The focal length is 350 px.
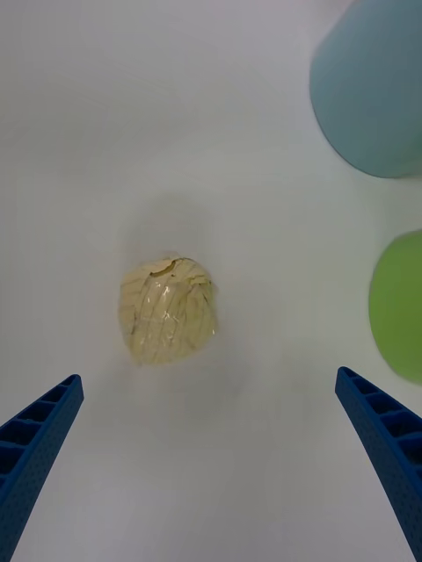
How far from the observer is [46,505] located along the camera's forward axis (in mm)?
225

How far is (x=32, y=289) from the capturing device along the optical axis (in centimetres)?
22.9

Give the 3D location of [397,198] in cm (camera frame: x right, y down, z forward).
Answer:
(17.7, -8.0, 31.8)

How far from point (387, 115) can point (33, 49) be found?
0.25 m

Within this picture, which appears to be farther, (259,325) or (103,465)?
(259,325)

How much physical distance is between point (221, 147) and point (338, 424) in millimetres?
247

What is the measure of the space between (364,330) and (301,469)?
12.7 cm

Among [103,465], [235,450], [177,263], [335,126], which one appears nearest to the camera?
[177,263]

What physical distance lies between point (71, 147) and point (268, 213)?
0.508ft

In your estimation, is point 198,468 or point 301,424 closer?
point 198,468

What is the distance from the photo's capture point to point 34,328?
0.23 metres

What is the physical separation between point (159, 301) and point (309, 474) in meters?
0.20

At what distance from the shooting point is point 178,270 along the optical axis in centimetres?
20.4

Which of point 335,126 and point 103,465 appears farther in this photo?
point 335,126

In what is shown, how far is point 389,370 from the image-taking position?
30.6 centimetres

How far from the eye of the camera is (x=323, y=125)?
294 millimetres

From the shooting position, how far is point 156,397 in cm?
24.8

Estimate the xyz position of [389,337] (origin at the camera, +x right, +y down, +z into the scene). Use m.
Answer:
(0.153, 0.046, 0.289)

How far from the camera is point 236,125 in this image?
10.87 inches

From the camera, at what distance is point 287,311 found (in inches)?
11.06

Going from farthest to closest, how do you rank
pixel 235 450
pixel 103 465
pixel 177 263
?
1. pixel 235 450
2. pixel 103 465
3. pixel 177 263

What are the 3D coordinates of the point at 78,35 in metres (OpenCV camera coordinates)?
(-0.092, -0.179, 0.245)

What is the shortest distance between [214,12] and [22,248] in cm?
23.9
